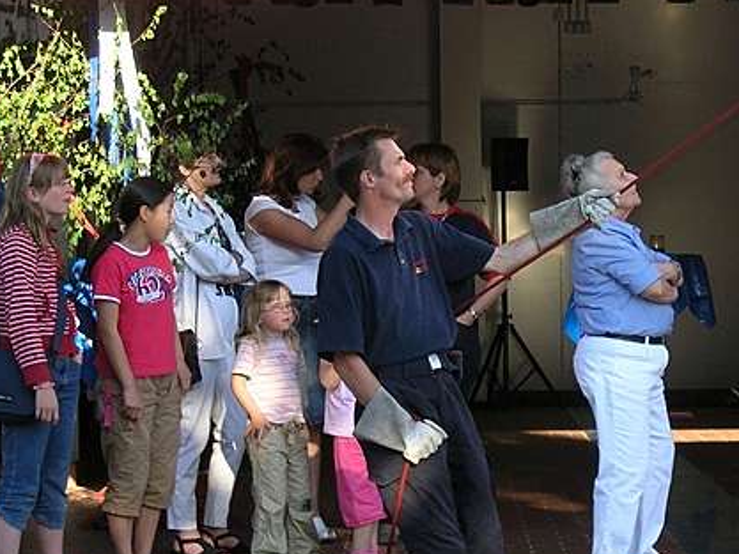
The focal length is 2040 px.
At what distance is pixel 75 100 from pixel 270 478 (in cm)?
206

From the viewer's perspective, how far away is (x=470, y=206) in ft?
53.4

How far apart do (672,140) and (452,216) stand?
814 cm

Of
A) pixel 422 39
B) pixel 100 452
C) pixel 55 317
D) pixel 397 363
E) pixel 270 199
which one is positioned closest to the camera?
pixel 397 363

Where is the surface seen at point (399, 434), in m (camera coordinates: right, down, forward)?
(0.08, 0.44, 5.63)

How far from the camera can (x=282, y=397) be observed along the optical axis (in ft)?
26.9

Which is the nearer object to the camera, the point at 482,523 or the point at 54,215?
the point at 482,523

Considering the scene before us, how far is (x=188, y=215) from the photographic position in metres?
8.57

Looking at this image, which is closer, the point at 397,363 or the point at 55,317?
the point at 397,363

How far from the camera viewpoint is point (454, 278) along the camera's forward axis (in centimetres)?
607

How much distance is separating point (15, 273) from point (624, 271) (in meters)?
2.25

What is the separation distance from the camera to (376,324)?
19.0 feet

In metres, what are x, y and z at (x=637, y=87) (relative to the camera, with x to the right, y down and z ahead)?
(2.18, -1.54, 16.56)

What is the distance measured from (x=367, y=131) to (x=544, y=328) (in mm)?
9946

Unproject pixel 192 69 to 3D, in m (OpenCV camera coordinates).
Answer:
(-1.08, -1.26, 12.43)

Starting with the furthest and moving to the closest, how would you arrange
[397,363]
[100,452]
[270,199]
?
[100,452]
[270,199]
[397,363]

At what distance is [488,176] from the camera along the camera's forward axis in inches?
643

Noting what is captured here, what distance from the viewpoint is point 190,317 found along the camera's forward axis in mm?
8619

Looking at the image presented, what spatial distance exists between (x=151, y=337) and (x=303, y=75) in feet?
28.9

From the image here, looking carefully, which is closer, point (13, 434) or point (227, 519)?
point (13, 434)

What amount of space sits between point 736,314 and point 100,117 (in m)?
8.57

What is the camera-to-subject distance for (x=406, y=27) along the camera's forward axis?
16375mm

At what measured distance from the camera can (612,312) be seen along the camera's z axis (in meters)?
7.71
